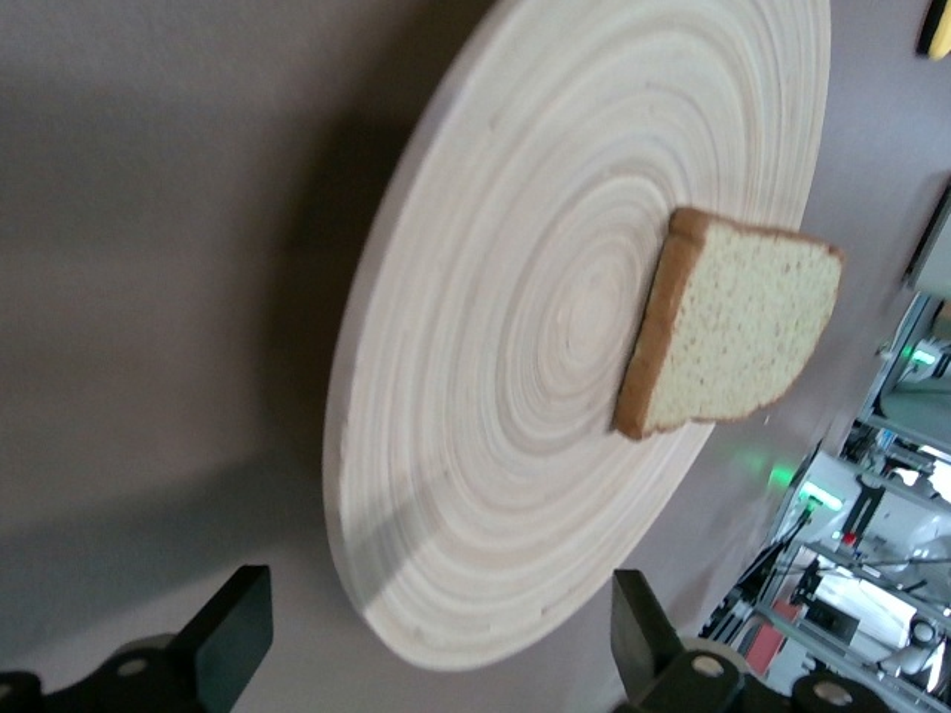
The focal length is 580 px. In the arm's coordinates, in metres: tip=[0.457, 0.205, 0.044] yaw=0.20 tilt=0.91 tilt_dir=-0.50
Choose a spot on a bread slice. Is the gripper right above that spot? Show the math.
Bread slice: pixel (740, 303)
Where the gripper would land: (403, 543)
Error right in the picture: about 0.208 m
Error up in the picture: about 0.001 m
Picture right, in the arm's axes = (cos(yaw), sin(yaw)) = (cos(0.20), sin(0.20)) = (0.980, 0.199)
Picture up, in the arm's axes = (-sin(yaw), cos(yaw)) = (-0.199, 0.980)
Move = error right * picture right + error up * picture up = 0.208 * (0.980, 0.199) + 0.001 * (-0.199, 0.980) = (0.204, 0.042) m
New position = tip + move = (0.457, 0.205) + (0.204, 0.042) = (0.661, 0.247) m
Distance to move = sqrt(0.204^2 + 0.042^2) = 0.208 m
Lined up (within 0.02 m)? 0.208 >= 0.02, so no
